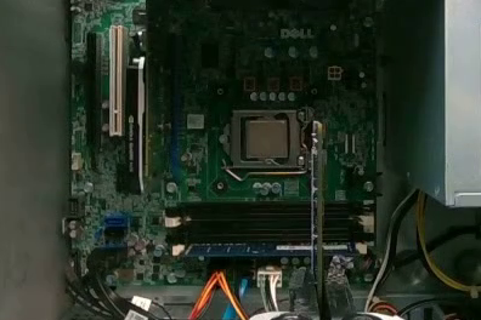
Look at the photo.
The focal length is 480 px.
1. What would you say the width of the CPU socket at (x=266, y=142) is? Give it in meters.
0.055 meters, roughly.
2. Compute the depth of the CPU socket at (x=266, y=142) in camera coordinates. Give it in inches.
Maybe 15.0 inches.
